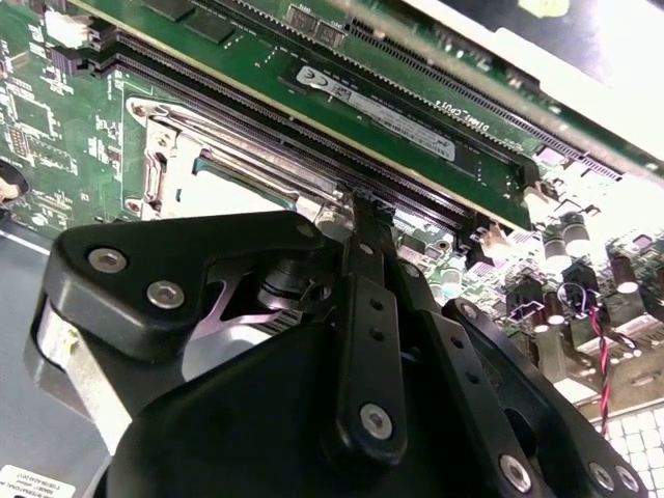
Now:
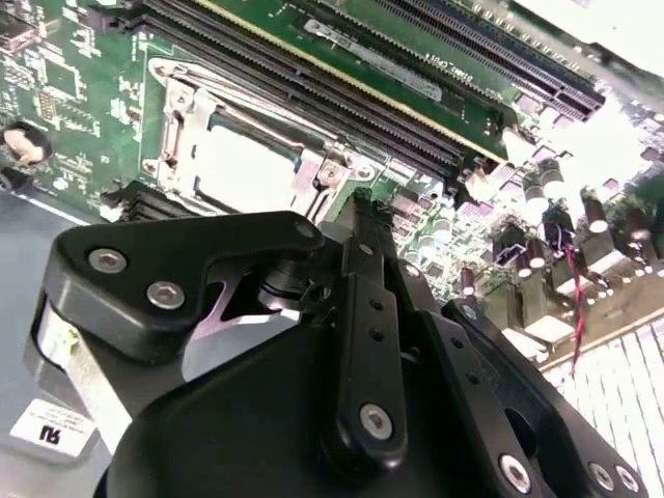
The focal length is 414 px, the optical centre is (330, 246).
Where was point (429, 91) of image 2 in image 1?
[440, 149]
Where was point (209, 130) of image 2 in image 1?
[194, 174]
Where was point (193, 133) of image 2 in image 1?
[177, 176]
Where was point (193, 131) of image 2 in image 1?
[177, 174]
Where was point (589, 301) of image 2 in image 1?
[613, 360]
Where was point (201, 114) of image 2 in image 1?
[185, 158]
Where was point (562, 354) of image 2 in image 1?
hidden
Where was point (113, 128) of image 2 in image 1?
[92, 166]
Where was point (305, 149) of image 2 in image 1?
[300, 197]
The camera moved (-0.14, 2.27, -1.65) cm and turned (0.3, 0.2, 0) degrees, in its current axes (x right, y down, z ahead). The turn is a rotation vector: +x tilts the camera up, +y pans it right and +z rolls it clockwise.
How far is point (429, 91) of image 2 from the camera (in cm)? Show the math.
Same point in image 1: (440, 149)
Lens distortion: small
Corrected for the turn = (440, 149) rotated by (-0.3, -0.2, 0) degrees = (438, 151)
Shift in y = 151 - 91 = 60 px
Pixels from centre = 151 - 246 = -95 px
Depth = (focal length * move down - pixels from centre * move ahead) / shift = (414 * 2.27 - (-95) * (-1.65)) / 60 = (939.78 - 156.75) / 60 = 783.03 / 60 = 13.1 cm
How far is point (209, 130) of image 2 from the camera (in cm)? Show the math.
Same point in image 1: (194, 174)
Lens distortion: small
Corrected for the turn = (194, 174) rotated by (-0.3, -0.2, 0) degrees = (193, 176)
Shift in y = 176 - 130 = 46 px
Pixels from centre = 176 - 246 = -70 px
Depth = (focal length * move down - pixels from centre * move ahead) / shift = (414 * 2.27 - (-70) * (-1.65)) / 46 = (939.78 - 115.5) / 46 = 824.28 / 46 = 17.9 cm
